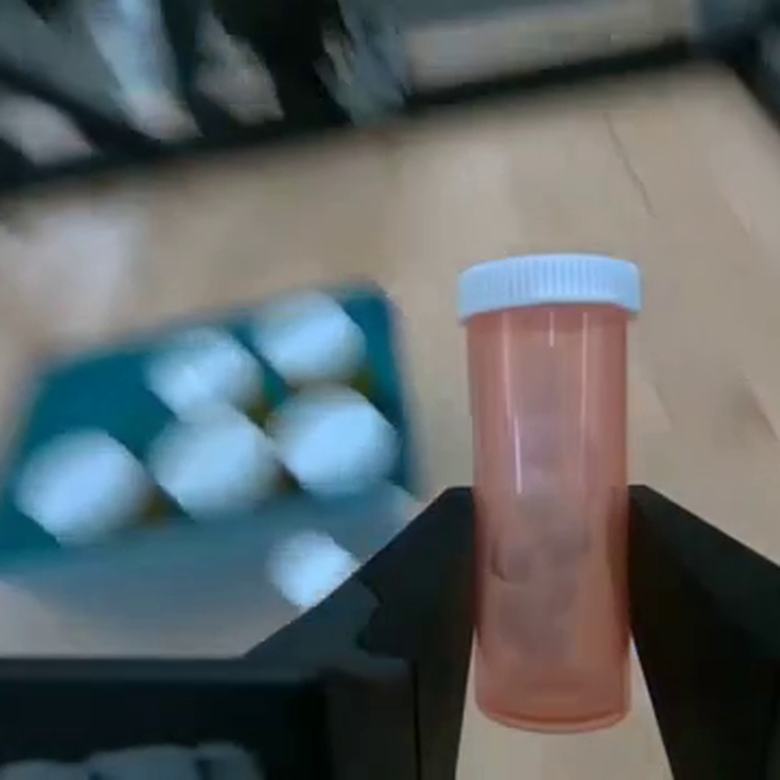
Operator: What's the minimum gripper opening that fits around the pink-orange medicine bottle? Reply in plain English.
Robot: The real-world width of the pink-orange medicine bottle is close to 22 millimeters.
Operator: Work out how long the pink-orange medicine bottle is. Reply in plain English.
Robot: In real life, the pink-orange medicine bottle is about 63 millimeters long.
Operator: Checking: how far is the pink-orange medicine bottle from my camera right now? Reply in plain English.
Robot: The distance between the lens and the pink-orange medicine bottle is 96 millimeters.
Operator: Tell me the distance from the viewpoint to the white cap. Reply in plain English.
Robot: Relative to the camera, the white cap sits at a depth of 91 millimeters.
